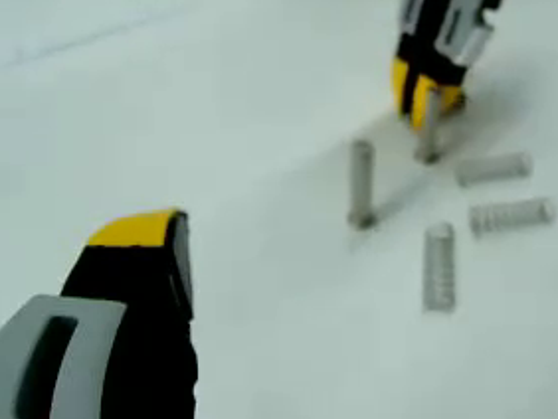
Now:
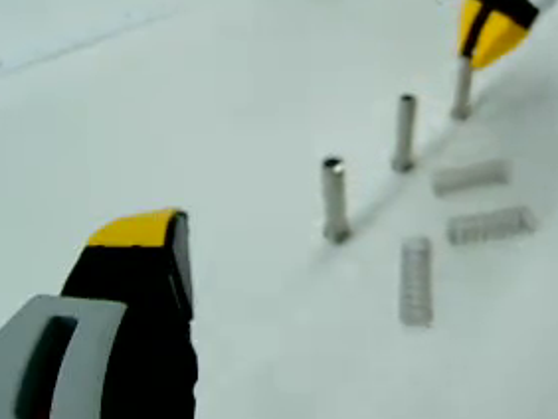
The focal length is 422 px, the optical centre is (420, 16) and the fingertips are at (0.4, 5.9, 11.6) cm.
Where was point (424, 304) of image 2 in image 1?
[447, 291]
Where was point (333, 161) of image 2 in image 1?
[361, 145]
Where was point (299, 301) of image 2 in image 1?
[321, 285]
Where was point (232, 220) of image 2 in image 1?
[249, 209]
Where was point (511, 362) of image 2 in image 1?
[531, 349]
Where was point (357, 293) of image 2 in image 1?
[379, 279]
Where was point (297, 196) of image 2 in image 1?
[319, 185]
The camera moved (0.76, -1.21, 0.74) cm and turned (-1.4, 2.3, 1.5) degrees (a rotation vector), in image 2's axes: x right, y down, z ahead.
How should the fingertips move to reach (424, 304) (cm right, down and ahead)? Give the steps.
In image 1: (447, 291)
Lens distortion: too large to triangulate
Estimated depth ≈ 18.1 cm
Right of the camera ≈ 0.2 cm
Down from the camera ≈ 14.9 cm
Offset = (right, down, depth) - fingertips = (0.2, 14.9, 18.1) - (0.4, 5.9, 11.6) = (-0.2, 9.0, 6.5) cm
Between the fingers? no
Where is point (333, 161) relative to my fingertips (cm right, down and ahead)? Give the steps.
In image 1: (361, 145)
Lens distortion: too large to triangulate
Estimated depth ≈ 20.4 cm
Right of the camera ≈ -4.5 cm
Down from the camera ≈ 7.4 cm
Offset = (right, down, depth) - fingertips = (-4.5, 7.4, 20.4) - (0.4, 5.9, 11.6) = (-4.9, 1.5, 8.8) cm
Between the fingers? no
